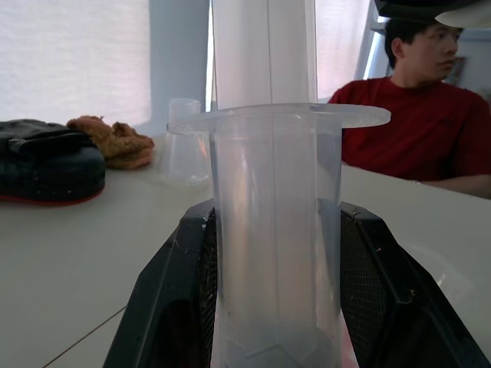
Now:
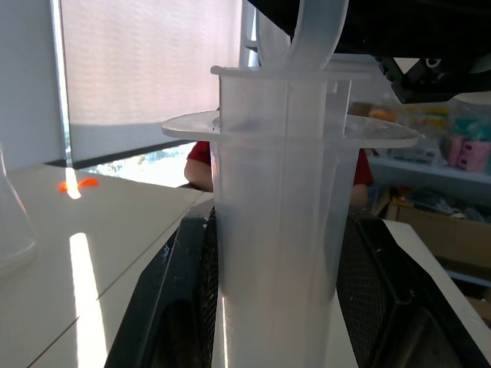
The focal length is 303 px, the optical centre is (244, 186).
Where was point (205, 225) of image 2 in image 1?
on the gripper
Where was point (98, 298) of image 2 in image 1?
hidden
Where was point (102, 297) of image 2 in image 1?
hidden
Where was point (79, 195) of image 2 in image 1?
hidden
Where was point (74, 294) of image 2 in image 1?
hidden
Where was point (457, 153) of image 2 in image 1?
out of view
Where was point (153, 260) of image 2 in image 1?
on the gripper
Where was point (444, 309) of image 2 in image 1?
on the gripper
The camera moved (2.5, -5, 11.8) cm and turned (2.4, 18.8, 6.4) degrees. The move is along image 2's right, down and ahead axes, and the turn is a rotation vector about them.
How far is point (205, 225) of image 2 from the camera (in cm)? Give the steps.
In image 1: it moves with the camera, so can't triangulate
Estimated depth ≈ 7.9 cm
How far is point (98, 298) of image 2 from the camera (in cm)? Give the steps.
In image 1: hidden, so can't triangulate
Estimated depth ≈ 30.3 cm
